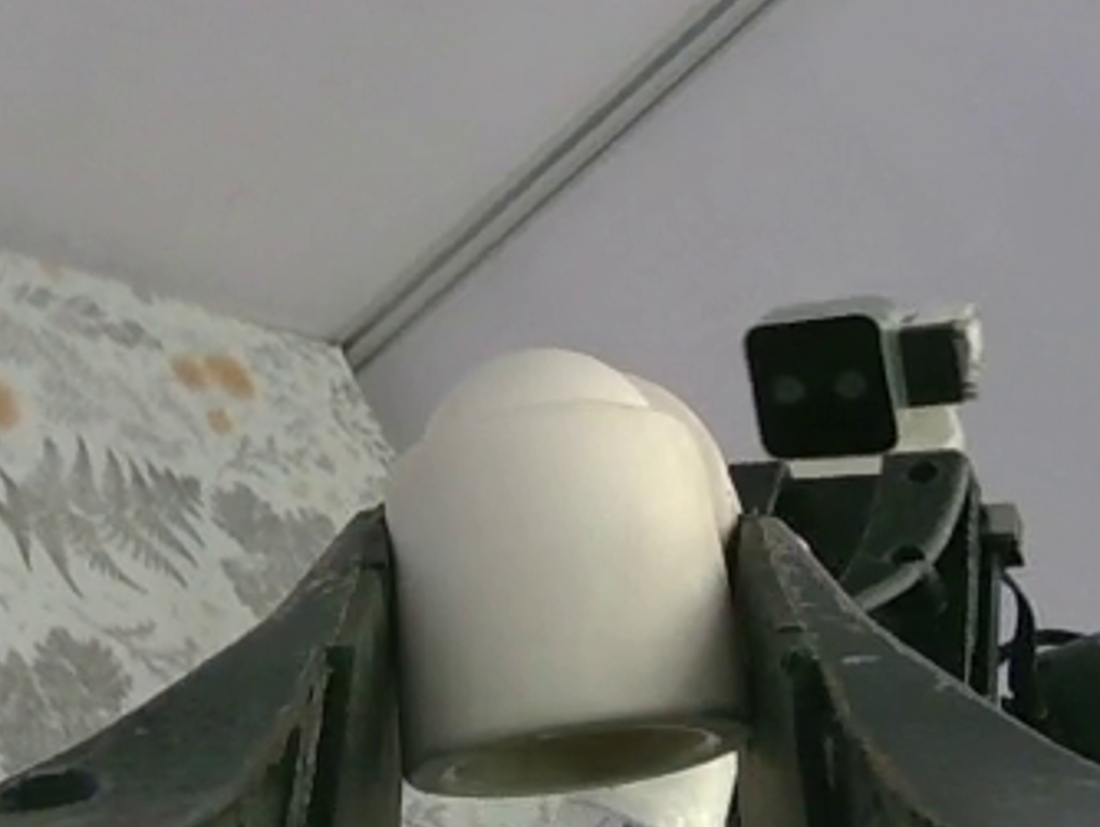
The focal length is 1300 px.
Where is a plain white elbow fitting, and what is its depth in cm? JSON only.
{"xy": [558, 515], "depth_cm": 12.1}
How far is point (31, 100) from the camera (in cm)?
68.6
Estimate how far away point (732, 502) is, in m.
0.138
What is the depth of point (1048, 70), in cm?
85.7
